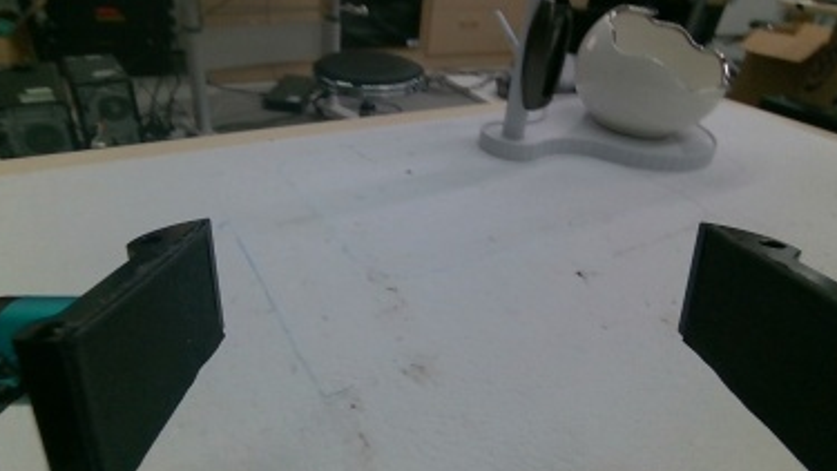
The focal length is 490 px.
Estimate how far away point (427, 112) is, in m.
0.545
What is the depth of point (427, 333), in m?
0.235
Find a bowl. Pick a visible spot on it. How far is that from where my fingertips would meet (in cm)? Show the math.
Where the fingertips would meet: pixel (443, 246), depth ≈ 11.4 cm
Bowl: pixel (652, 81), depth ≈ 41.2 cm
Forward = object depth − fingertip depth = 41.2 − 11.4 = 29.8 cm
Right of the fingertips ≈ 20.5 cm
Down from the fingertips ≈ -12.1 cm
Total distance = √(forward² + right² + down²) = √(29.8² + 20.5² + (-12.1)²) = 38.1 cm
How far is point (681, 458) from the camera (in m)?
0.189
